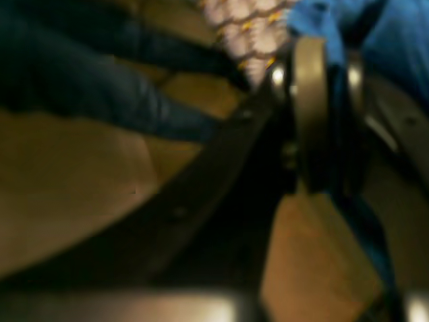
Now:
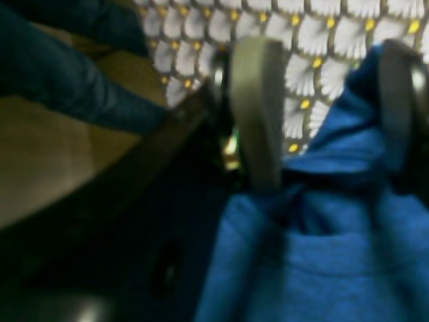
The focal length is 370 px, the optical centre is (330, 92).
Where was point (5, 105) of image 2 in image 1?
[75, 148]
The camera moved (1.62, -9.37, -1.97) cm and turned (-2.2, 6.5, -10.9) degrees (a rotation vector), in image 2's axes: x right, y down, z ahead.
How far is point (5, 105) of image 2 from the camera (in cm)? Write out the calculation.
In image 1: (75, 148)
Lens distortion: small
Without the rotation = (75, 148) rotated by (2.2, -6.5, 10.9) degrees = (3, 80)
Disparity in y = 80 - 105 = -25 px
Pixels from centre = 80 - 92 = -12 px
Depth = (focal length * move down - pixels from centre * move ahead) / disparity = (370 * (-9.37) - (-12) * (-1.97)) / (-25) = (-3466.9 - 23.64) / (-25) = -3490.54 / (-25) = 139.6 cm
